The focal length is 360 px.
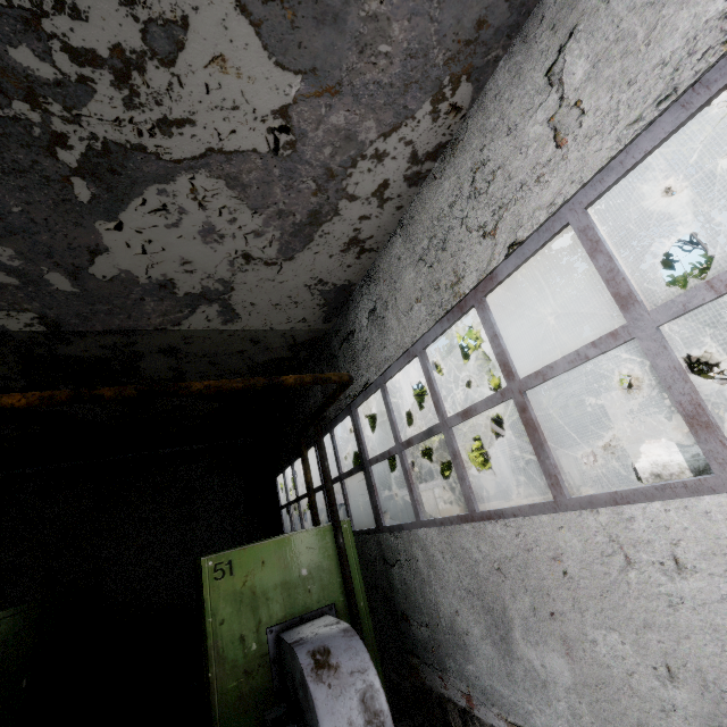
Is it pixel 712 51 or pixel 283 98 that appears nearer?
pixel 712 51

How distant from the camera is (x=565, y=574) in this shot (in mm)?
3398

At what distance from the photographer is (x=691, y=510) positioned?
2.53 metres

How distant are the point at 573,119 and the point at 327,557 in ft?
18.6

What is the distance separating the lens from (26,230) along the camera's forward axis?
4211 millimetres

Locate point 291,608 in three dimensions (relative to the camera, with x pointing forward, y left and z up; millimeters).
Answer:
(4656, 924, -3136)

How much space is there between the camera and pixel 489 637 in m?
4.30

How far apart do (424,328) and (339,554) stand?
3239 millimetres

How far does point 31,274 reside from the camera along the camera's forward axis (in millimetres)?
4805

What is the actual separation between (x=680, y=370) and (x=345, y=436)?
22279 millimetres

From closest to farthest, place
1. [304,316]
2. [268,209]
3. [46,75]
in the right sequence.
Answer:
[46,75] < [268,209] < [304,316]

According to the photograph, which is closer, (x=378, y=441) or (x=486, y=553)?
(x=486, y=553)

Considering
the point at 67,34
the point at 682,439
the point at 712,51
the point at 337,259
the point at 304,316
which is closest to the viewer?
the point at 712,51

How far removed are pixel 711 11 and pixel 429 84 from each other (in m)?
2.23

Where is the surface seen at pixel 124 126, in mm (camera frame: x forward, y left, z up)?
(3477, 2287, 2265)

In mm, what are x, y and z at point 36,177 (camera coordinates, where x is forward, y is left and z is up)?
(3711, 3334, 1896)

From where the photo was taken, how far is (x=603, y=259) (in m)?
3.00

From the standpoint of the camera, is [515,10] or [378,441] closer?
[515,10]

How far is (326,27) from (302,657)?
590 cm

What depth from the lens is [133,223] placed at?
447 cm

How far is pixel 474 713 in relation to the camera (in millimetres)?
4598

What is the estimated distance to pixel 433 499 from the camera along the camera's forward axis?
17.4 metres

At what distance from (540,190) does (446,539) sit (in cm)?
430
